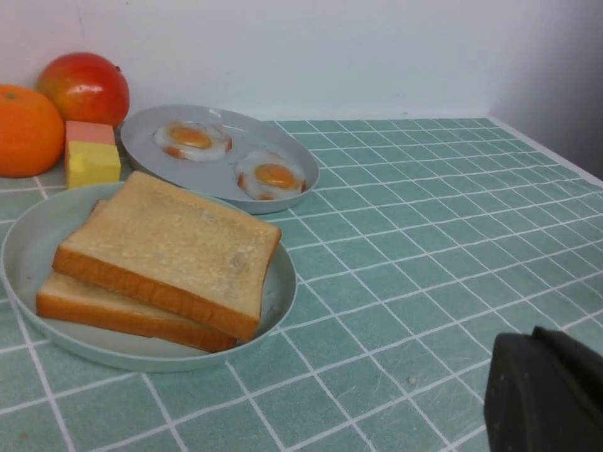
What's the camera depth reading for the surface at x=496, y=398? Give it in metres. Number only.
Answer: 0.110
Estimate the real-world distance between the surface at x=419, y=25 and the surface at x=296, y=425. Give it in metres. Number only.
Answer: 0.600
I'm trying to figure out how much farther back the surface at x=140, y=138 is than the surface at x=296, y=425. Any idea? Give it in metres. Number only.
Answer: 0.222
Is the surface at x=330, y=427 in excess of 0.15 meters from the lens? Return a boolean.
Answer: true
what depth is the surface at x=171, y=373 at
Give it in metres. Number only.
Answer: 0.327
How far is the surface at x=419, y=25 from me, looking through this camera? Give it in metres. Number only.
Answer: 0.757
If I drew a straight line from the surface at x=140, y=138 to the surface at x=125, y=149, how long would it be? Give it in metres. Number only.
Answer: 0.055
